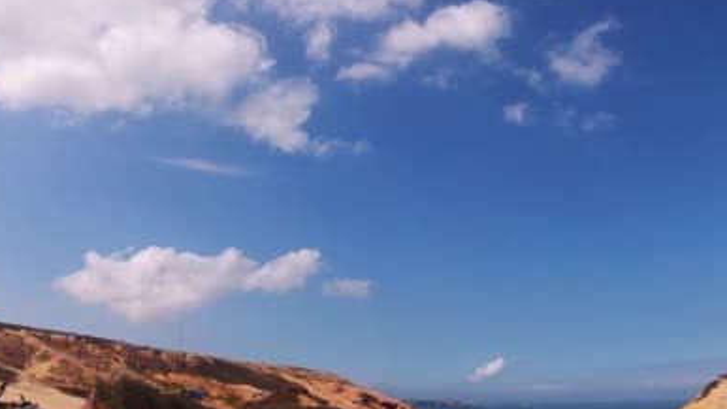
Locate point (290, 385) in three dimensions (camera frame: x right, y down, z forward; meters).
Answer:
(-5.41, 13.64, 63.22)

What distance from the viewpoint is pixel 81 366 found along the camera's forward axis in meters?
46.4

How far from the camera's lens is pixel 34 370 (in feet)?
146

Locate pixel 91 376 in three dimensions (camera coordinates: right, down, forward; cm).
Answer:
(-1424, 902, 4490)

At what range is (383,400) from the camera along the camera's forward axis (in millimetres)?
64960

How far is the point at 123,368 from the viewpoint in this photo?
51.0 m

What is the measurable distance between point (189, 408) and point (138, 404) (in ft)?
9.86

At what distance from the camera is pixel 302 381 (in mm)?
70623

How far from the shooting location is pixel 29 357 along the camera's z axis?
47516mm

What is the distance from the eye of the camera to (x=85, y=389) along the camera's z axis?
40808 mm

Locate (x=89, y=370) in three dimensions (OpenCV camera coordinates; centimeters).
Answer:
(-1476, 897, 4623)

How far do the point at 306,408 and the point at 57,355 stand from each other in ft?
47.3

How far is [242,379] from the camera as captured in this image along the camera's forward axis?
63638 millimetres

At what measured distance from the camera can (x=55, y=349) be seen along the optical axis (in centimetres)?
5124
